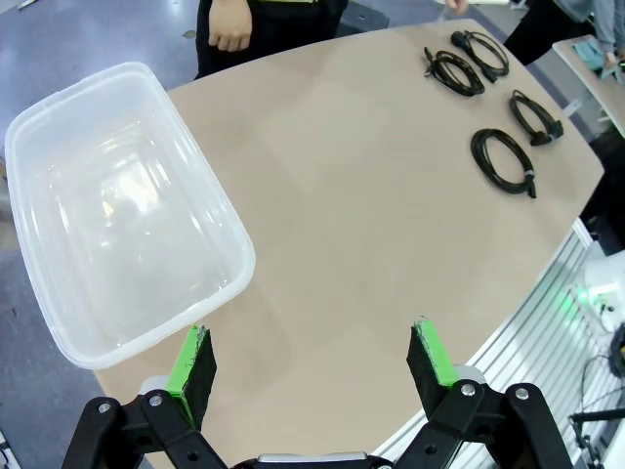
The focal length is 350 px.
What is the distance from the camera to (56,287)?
0.947 ft

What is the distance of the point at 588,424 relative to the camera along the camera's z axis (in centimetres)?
61.7

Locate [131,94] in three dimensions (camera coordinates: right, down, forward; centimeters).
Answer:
(-23.5, -19.1, 39.3)

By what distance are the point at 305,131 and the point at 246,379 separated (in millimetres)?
366

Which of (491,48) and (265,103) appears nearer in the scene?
(265,103)

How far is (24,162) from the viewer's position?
33.1 cm

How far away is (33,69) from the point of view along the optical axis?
1436mm

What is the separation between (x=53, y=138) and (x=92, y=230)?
14.0 centimetres

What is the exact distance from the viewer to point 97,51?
1.566 m

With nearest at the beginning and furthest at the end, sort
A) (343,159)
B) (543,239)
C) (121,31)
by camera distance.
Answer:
(343,159) < (543,239) < (121,31)

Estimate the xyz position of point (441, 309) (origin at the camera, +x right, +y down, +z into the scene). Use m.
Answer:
(0.185, 0.097, 0.472)

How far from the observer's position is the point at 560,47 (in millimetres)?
1099

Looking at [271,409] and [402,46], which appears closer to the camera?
[271,409]

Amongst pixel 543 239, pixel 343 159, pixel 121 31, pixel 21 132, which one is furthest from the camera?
pixel 121 31

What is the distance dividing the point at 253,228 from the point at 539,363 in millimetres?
685

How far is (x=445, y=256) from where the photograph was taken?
0.505m

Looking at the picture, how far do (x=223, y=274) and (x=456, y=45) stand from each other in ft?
2.572

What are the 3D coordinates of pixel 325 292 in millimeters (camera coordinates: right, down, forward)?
(18, 66, 443)

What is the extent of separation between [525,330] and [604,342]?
1.120 feet

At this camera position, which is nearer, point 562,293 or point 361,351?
point 361,351

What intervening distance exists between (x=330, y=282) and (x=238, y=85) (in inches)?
13.87

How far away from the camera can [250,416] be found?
0.367 metres

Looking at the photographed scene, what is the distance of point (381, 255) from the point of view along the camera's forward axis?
480mm
